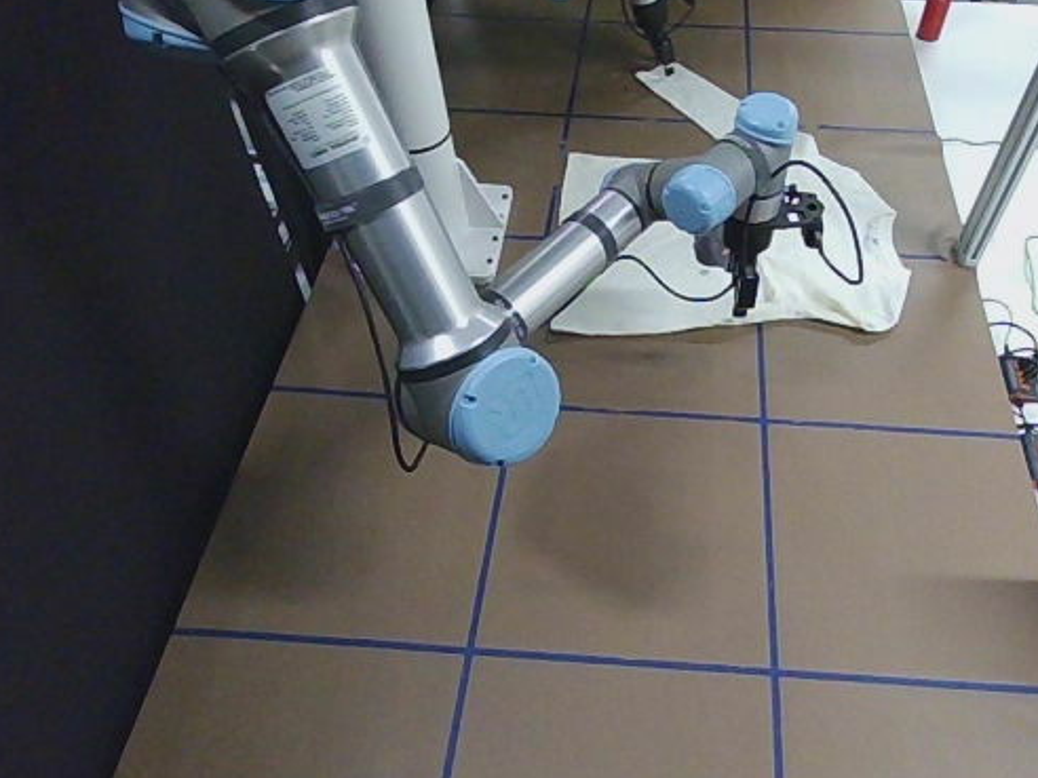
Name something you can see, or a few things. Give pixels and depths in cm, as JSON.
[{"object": "orange black connector box", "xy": [1020, 372], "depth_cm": 138.3}]
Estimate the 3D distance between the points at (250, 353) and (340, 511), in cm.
35.1
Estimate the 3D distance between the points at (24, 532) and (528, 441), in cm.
55.6
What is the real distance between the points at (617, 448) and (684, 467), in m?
0.108
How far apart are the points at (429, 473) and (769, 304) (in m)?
0.640
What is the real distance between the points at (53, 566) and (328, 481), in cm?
36.4
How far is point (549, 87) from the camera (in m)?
1.775
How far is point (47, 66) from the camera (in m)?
0.801
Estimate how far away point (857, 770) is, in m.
0.939
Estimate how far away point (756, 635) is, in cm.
103.5
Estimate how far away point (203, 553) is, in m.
1.114
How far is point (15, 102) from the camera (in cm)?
76.5
